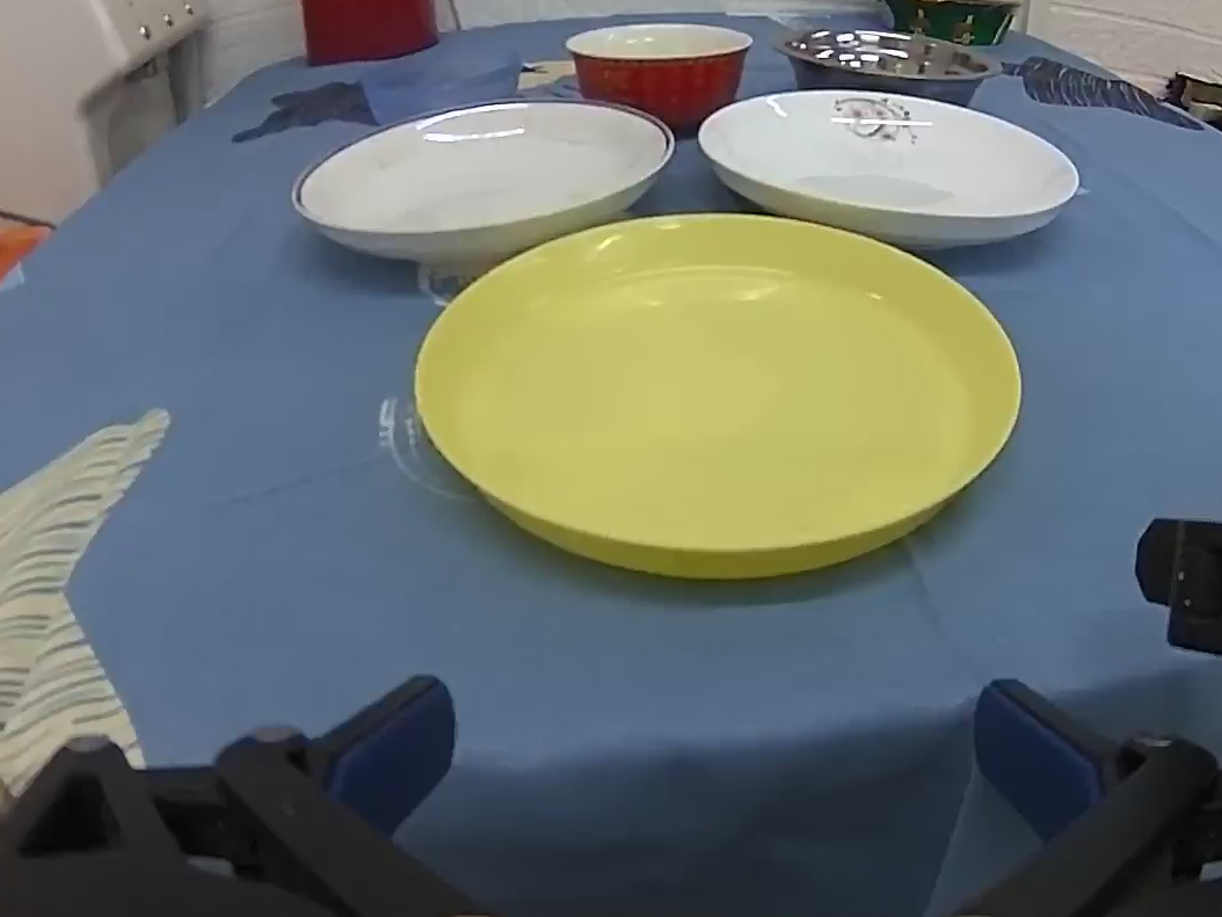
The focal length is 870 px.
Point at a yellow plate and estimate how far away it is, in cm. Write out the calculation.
Pixel: (719, 393)
Opposite edges: (414, 397), (1019, 397)
Size in pixels = 1019 - 414 = 605 px
Real size ≈ 17.5 cm
Distance = focal length · real size / size in pixels = 870 · 17.5 / 605 = 25.2 cm
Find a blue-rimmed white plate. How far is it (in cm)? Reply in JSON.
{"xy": [484, 175], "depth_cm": 39.9}
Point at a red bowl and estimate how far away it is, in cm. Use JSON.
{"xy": [656, 70], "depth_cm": 41.9}
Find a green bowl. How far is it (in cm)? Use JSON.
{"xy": [945, 12], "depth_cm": 73.7}
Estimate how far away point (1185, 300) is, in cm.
33.7
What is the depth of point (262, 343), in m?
0.29
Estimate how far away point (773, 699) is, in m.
0.18
